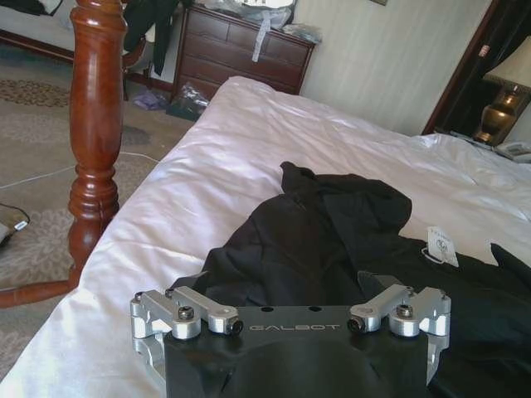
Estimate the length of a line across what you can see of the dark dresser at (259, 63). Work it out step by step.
Physical size ≈ 113.8 cm
Edge pixels: (179, 51), (305, 70)
Size in the image = √((305 − 179)² + (70 − 51)²) = 127 px
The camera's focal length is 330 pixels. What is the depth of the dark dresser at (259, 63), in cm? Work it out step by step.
Distance = focal length × physical size ÷ size in the image = 330 × 113.8 ÷ 127 = 295.7 cm
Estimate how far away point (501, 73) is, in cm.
222.4
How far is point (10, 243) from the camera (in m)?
1.118
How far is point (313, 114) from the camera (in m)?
1.400
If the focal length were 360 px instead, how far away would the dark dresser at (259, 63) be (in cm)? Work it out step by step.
Distance = focal length × physical size ÷ size in the image = 360 × 113.8 ÷ 127 = 322.6 cm
